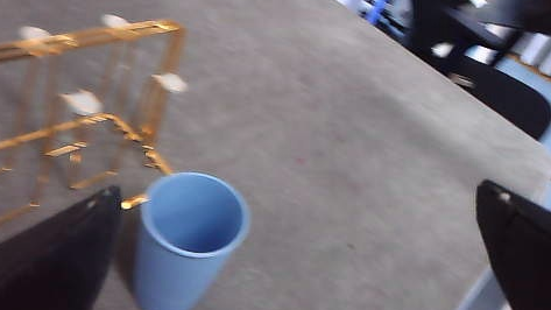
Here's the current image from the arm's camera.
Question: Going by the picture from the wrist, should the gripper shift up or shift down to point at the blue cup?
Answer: Down.

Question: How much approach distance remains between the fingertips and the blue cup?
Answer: Around 28.4 cm.

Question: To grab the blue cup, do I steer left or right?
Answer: Left.

